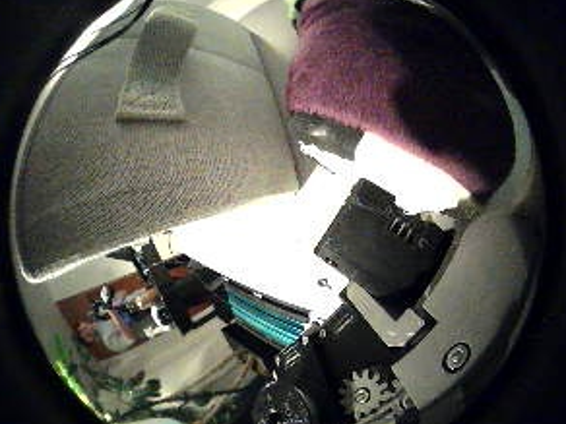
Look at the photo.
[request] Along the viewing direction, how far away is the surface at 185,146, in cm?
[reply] Around 4.5 cm.
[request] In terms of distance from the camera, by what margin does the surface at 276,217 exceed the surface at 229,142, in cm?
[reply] Around 7.2 cm.
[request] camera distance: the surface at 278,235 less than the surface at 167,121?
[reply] Nope.
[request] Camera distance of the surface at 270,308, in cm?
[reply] Around 23.9 cm.
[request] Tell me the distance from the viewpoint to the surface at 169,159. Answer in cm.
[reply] Around 4.0 cm.
